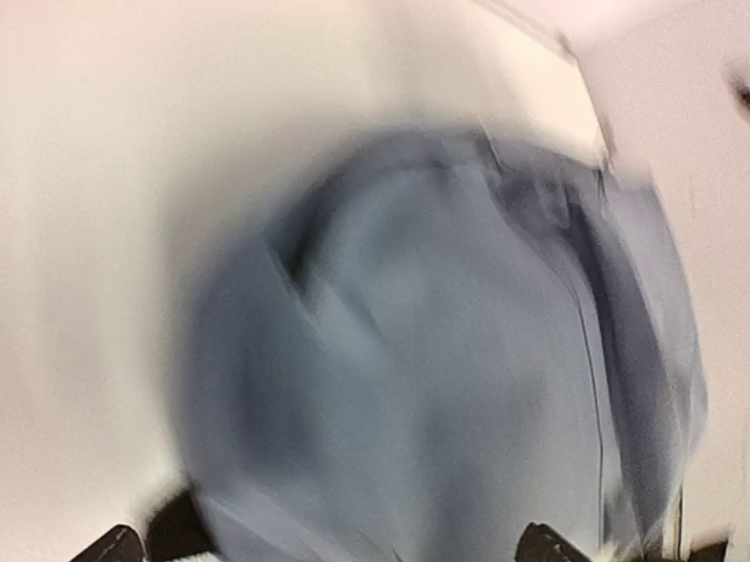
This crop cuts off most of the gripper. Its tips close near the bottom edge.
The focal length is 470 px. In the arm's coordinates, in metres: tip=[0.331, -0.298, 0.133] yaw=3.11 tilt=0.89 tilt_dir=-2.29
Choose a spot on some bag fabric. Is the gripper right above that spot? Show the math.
Bag fabric: pixel (444, 357)
Going straight down, the gripper lands at: (160, 475)
Gap right in the image ~ 0.099 m
Gap up in the image ~ 0.054 m
Image right, in the arm's axes = (cos(yaw), sin(yaw)) = (cos(3.11), sin(3.11)) = (-1.000, 0.032)
Image up, in the arm's axes = (-sin(yaw), cos(yaw)) = (-0.032, -1.000)
Move = gap right * image right + gap up * image up = 0.099 * (-1.000, 0.032) + 0.054 * (-0.032, -1.000) = (-0.101, -0.051) m
Goal = tip + move = (0.331, -0.298) + (-0.101, -0.051) = (0.230, -0.349) m
Distance to move = sqrt((-0.101)**2 + (-0.051)**2) = 0.113 m
Lined up (within 0.02 m)? 0.113 >= 0.02, so no
